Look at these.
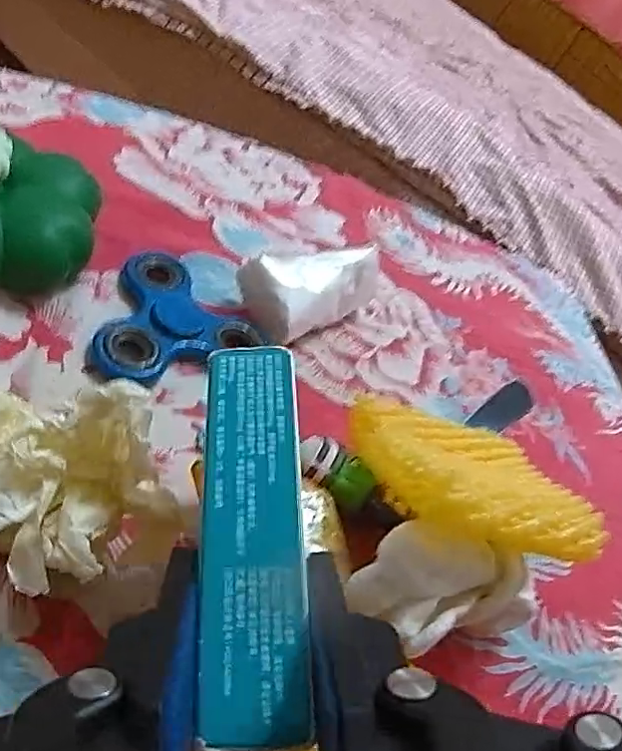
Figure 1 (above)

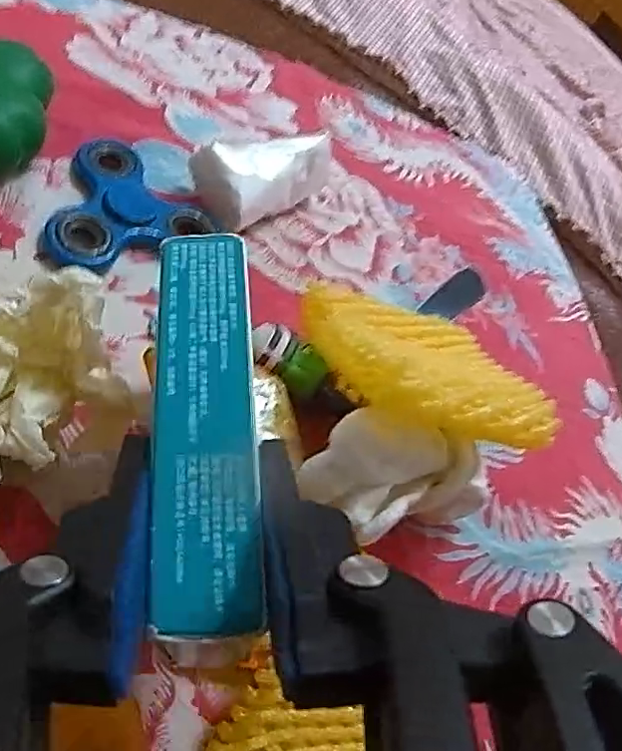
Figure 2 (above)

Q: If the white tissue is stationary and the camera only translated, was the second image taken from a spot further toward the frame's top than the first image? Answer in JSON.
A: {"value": "no"}
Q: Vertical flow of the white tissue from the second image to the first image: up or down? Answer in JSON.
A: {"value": "down"}
